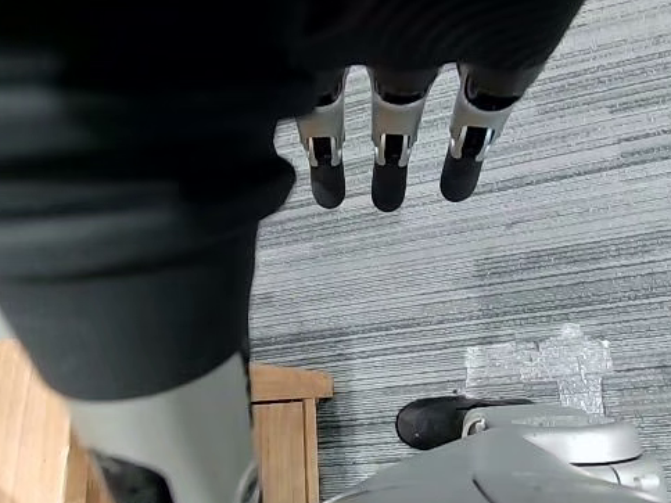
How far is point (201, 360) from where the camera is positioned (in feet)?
0.199

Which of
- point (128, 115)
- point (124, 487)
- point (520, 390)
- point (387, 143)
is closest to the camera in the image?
point (128, 115)

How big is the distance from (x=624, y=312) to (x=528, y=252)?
152 millimetres

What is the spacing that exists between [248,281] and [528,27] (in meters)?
0.061

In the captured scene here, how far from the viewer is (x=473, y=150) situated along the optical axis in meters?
0.157

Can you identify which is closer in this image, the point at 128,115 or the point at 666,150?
the point at 128,115

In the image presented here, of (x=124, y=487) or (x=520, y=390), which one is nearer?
(x=124, y=487)

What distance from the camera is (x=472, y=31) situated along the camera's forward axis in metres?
0.069

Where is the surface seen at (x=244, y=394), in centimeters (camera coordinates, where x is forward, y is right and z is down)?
(7.2, -1.6, 2.5)

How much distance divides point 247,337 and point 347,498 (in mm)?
87

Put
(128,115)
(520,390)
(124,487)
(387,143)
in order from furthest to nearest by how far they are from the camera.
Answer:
1. (520,390)
2. (387,143)
3. (124,487)
4. (128,115)

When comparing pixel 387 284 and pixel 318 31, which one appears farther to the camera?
pixel 387 284

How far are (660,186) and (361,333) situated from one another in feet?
1.633

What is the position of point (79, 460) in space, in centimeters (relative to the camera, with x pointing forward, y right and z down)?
(21.1, -13.3, 10.9)

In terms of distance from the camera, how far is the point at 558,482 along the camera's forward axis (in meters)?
0.127

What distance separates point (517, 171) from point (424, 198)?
0.501 feet

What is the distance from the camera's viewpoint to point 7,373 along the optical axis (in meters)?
0.232

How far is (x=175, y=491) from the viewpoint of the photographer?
0.220ft

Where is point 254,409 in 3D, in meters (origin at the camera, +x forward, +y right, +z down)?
(0.411, -0.082, 0.159)

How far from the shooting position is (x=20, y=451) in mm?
214

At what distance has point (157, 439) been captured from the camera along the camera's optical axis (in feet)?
0.204

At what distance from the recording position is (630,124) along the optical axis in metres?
0.652

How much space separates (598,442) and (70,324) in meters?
0.300
